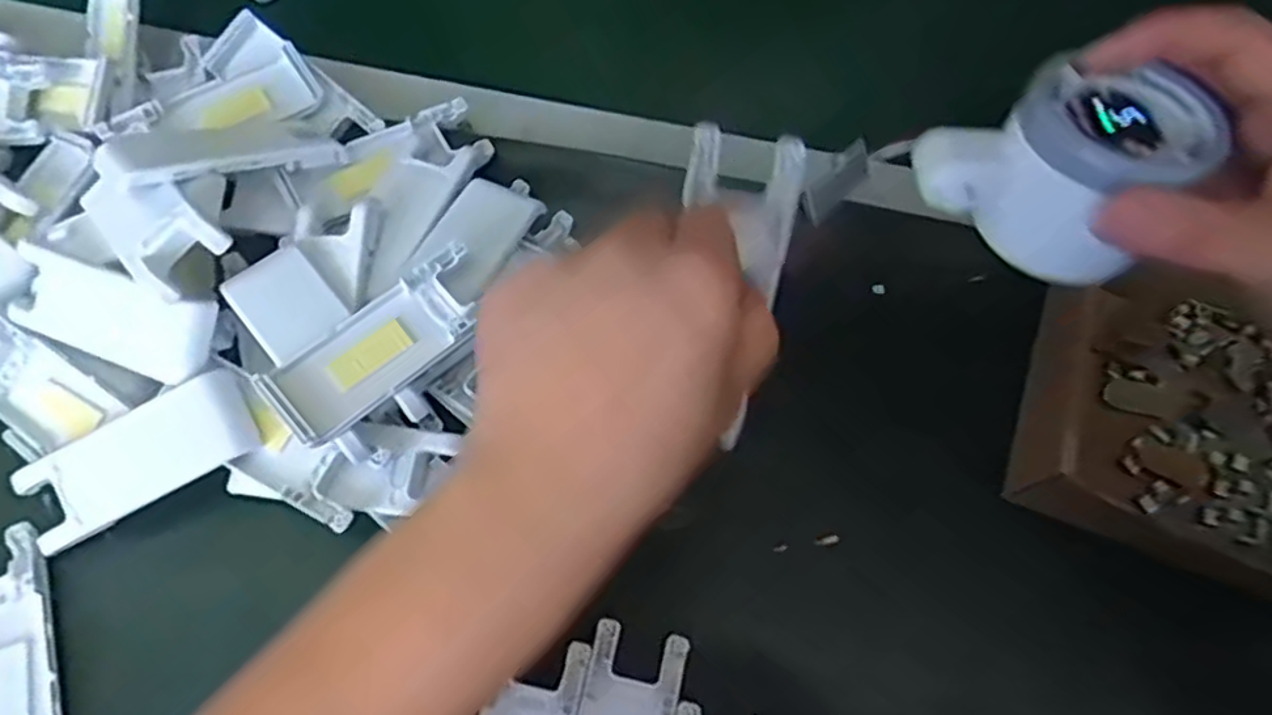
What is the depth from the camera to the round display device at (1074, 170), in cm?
25.1
